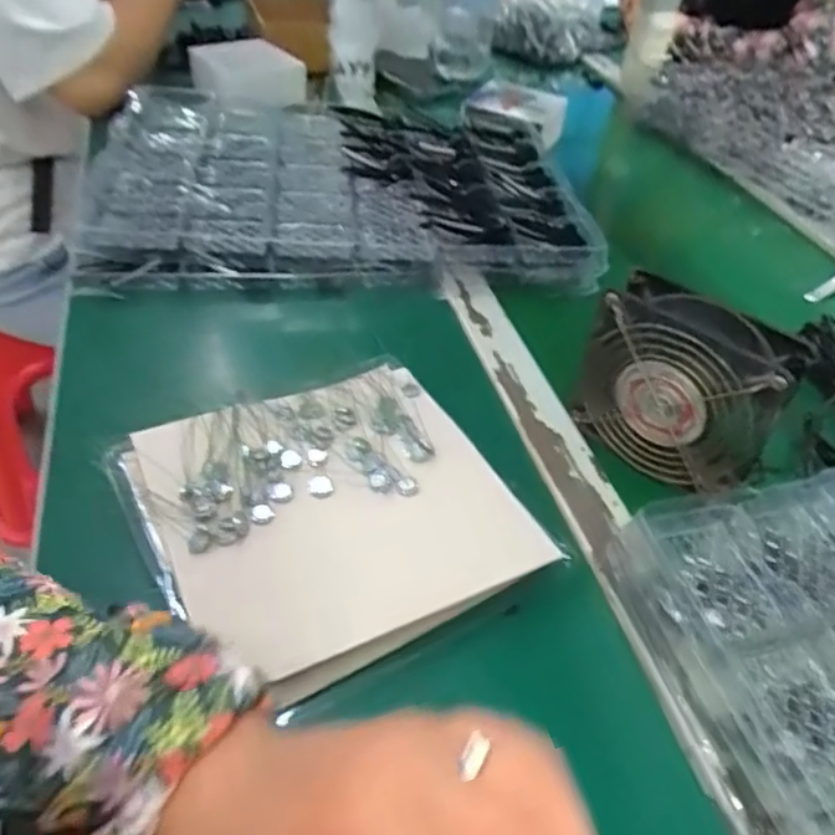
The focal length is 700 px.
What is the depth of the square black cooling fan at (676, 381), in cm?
44.8
